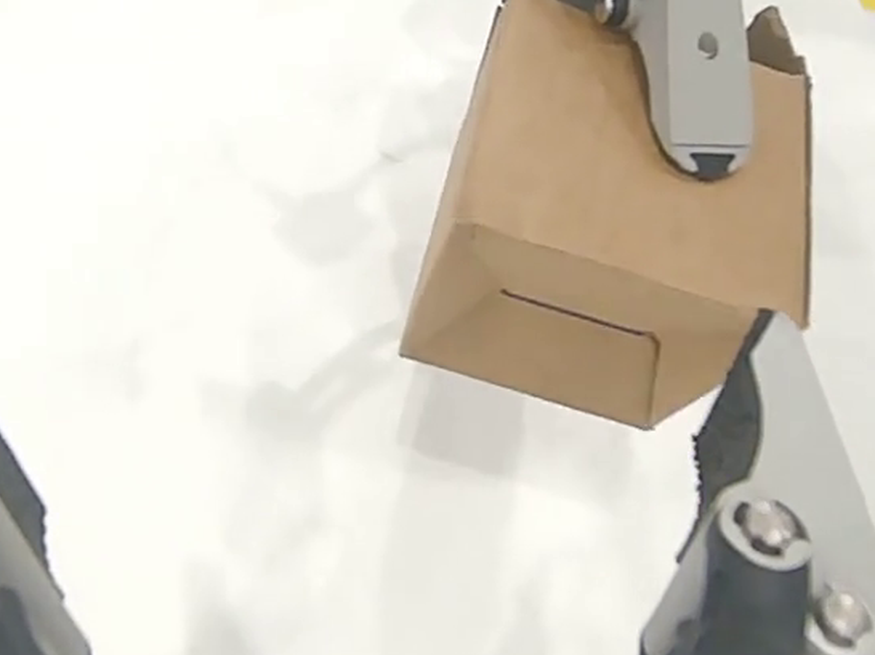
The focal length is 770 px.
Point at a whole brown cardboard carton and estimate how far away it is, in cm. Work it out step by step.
Pixel: (593, 277)
Endpoints: (456, 148), (808, 247)
Size in the image = sqrt((808 - 456)^2 + (247 - 148)^2) = 366 px
Physical size ≈ 8.2 cm
Distance from the camera = focal length * physical size / size in the image = 770 * 8.2 / 366 = 17.3 cm
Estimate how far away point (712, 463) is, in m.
0.10
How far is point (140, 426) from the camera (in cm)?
30.5
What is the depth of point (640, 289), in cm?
16.7
